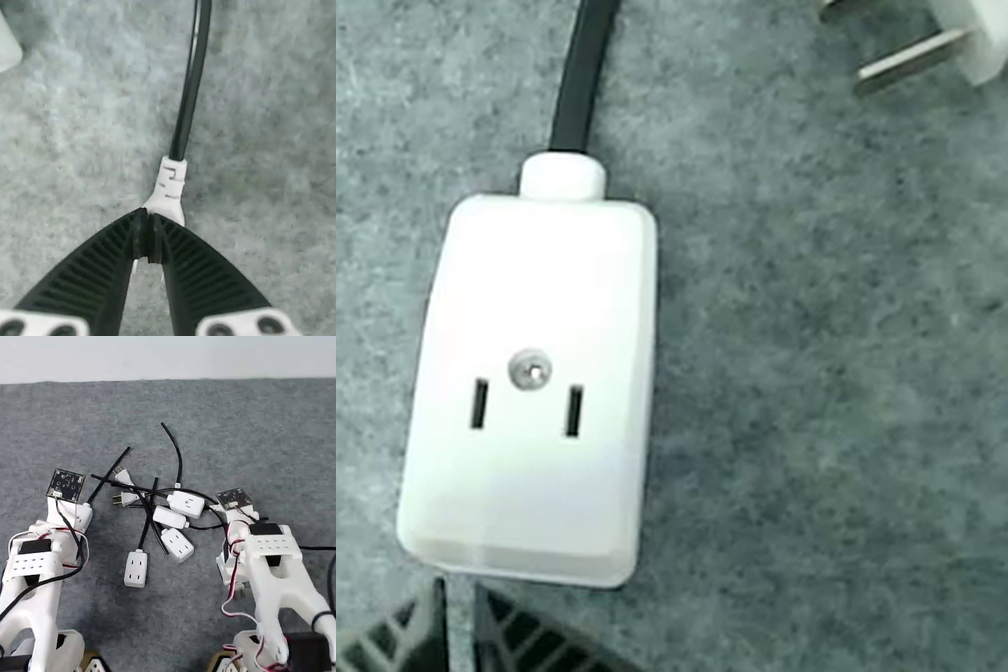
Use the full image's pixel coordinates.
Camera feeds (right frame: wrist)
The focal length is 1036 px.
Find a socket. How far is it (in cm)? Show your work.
Pixel: (525, 420)
Opposite edges: (422, 353), (652, 378)
Apparent size = √((652 - 422)² + (378 - 353)²) = 231 px
True size ≈ 3.0 cm
Distance = focal length · true size / apparent size = 1036 · 3.0 / 231 = 13.5 cm
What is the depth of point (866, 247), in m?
0.147
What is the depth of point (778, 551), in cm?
14.5
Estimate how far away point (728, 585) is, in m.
0.146
